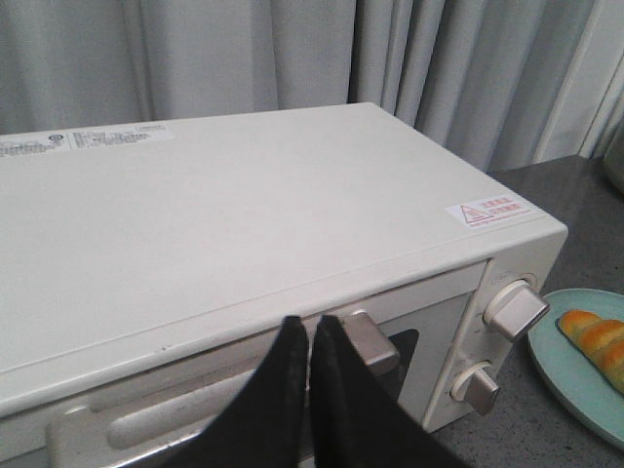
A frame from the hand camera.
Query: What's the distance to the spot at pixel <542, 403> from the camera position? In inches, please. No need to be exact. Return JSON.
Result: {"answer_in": 17}
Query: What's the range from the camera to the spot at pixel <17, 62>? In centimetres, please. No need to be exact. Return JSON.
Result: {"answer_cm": 37}
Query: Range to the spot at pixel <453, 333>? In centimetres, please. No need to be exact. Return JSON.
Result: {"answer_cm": 30}
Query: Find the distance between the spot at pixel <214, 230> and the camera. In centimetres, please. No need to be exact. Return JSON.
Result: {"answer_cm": 24}
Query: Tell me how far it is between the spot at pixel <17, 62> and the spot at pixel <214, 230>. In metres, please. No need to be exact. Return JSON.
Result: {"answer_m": 0.26}
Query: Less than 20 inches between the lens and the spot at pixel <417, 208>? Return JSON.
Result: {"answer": true}
